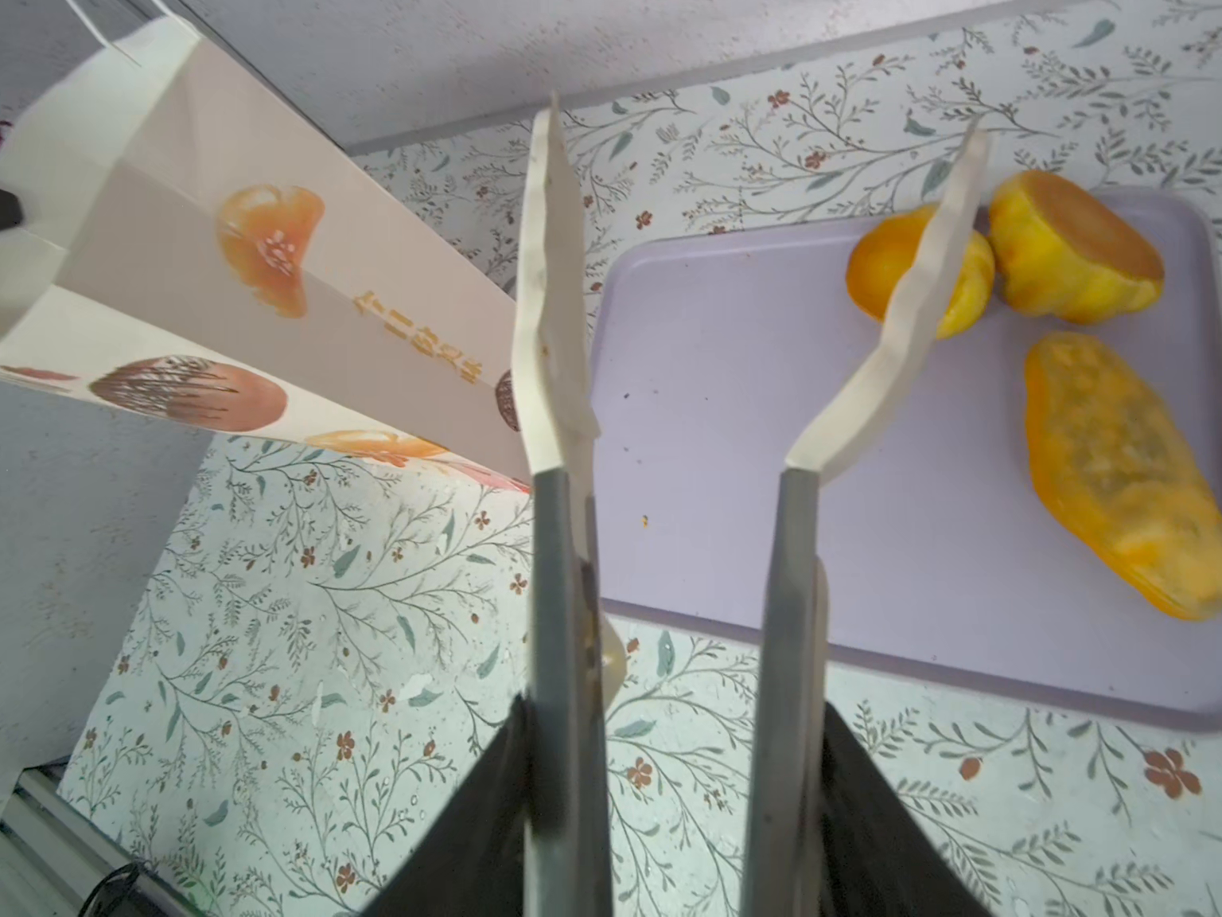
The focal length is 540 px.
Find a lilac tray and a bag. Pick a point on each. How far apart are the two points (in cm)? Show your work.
Lilac tray: pixel (976, 600), depth ≈ 28.1 cm
Bag: pixel (217, 285), depth ≈ 22.5 cm
Difference in the image plane ≈ 37.8 cm
Depth difference = 28.1 - 22.5 = 5.6 cm
Straight-line distance = √(difference in the image plane² + depth difference²) = √(37.8² + 5.6²) = 38.2 cm
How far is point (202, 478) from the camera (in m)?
0.587
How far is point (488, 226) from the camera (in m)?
0.543
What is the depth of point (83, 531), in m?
0.569
